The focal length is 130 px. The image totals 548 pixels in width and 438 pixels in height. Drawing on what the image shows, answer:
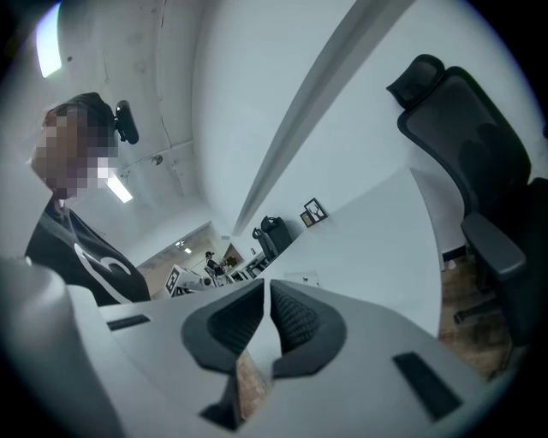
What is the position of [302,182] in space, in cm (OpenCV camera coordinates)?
(26.5, -30.9, 105.7)

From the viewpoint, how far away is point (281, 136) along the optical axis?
868 millimetres

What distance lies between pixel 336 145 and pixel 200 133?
71.27 inches

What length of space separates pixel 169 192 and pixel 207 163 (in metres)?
1.643

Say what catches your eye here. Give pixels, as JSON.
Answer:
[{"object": "card", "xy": [302, 278]}]

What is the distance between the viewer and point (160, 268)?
4396mm

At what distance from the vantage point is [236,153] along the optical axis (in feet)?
4.002

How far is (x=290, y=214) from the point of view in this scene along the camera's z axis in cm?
137.8

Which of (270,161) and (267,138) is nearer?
(267,138)

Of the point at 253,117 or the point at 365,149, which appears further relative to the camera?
the point at 253,117

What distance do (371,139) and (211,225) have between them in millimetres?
3449

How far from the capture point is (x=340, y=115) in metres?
0.578

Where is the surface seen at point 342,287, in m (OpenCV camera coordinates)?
(0.177, 0.172, 0.278)

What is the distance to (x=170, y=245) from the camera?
2517 millimetres

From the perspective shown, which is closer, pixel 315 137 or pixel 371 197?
pixel 371 197

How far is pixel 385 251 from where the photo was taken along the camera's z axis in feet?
0.829

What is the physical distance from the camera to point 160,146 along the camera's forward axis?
5.080 feet

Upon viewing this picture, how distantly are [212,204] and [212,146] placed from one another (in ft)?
5.077
